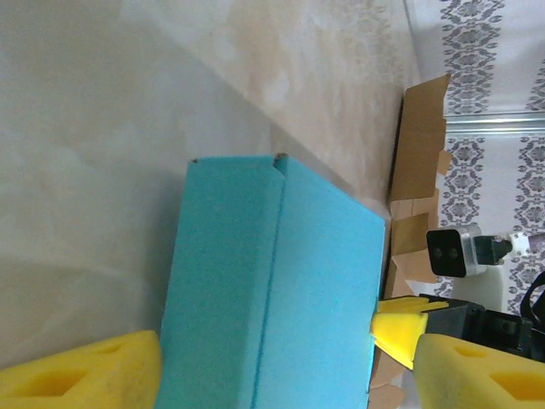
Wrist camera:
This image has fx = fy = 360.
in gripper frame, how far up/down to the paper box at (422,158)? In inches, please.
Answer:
1.4 down
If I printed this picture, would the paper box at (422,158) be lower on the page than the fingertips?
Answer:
no
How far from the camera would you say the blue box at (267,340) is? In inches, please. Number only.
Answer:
3.9
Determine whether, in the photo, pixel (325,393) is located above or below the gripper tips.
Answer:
below
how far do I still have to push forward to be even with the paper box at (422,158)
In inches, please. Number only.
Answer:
12.2
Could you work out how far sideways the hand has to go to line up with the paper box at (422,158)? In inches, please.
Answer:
5.8 right
